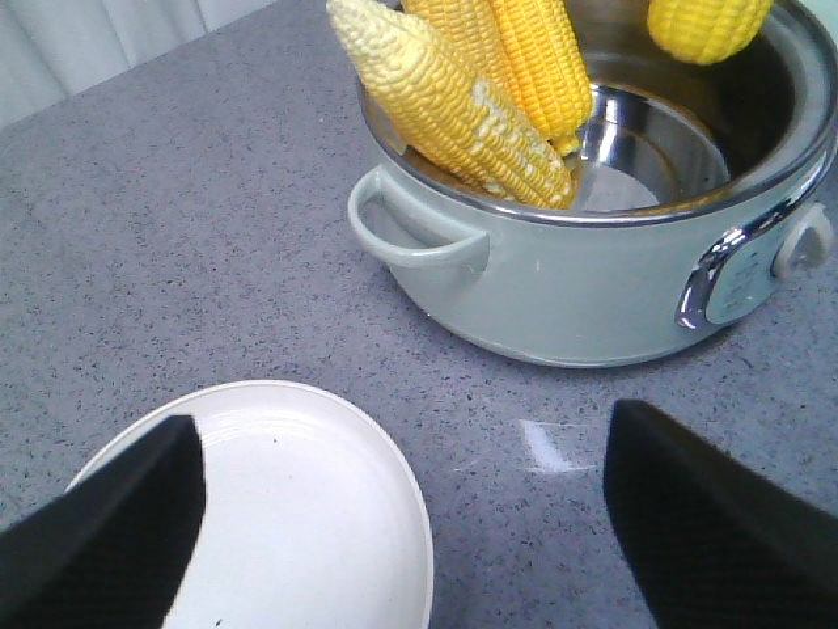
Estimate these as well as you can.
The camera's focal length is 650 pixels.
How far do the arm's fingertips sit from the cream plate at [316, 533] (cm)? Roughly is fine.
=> about 23 centimeters
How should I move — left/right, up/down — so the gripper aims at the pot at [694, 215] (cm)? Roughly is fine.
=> 12 centimeters to the right, 0 centimeters up
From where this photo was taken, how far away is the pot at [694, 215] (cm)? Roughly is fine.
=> about 27 centimeters
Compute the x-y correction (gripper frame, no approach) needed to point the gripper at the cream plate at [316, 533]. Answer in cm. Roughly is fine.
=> 4 centimeters to the left, 16 centimeters down
